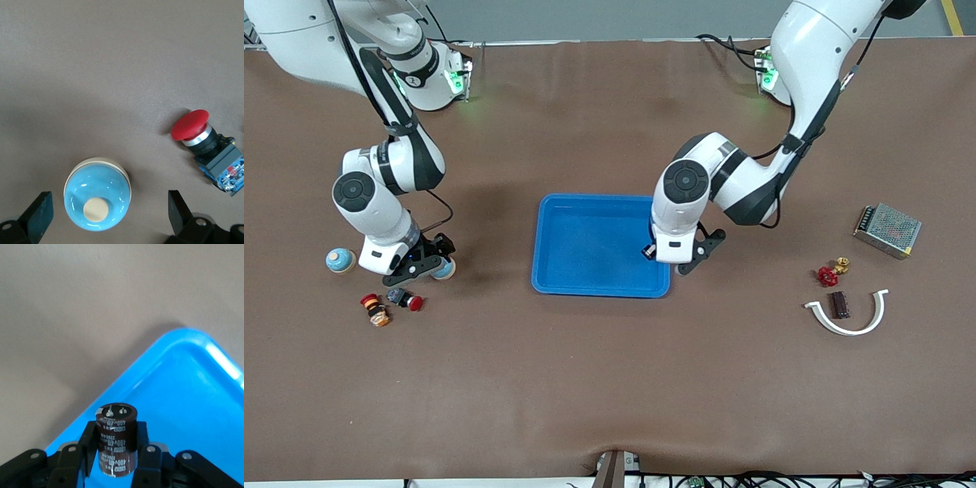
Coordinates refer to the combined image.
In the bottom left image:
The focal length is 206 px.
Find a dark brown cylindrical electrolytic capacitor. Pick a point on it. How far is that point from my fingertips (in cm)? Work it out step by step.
Where the fingertips would meet: at (116, 440), depth ≈ 16.4 cm
Dark brown cylindrical electrolytic capacitor: at (117, 440), depth ≈ 14.1 cm
Forward = object depth - fingertip depth = 14.1 - 16.4 = -2.3 cm
Right of the fingertips ≈ 0.2 cm
Down from the fingertips ≈ -0.9 cm
Straight-line distance = √(forward² + right² + down²) = √((-2.3)² + 0.2² + (-0.9)²) = 2.5 cm
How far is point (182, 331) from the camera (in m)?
0.187
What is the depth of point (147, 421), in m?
0.237
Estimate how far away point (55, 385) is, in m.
0.241
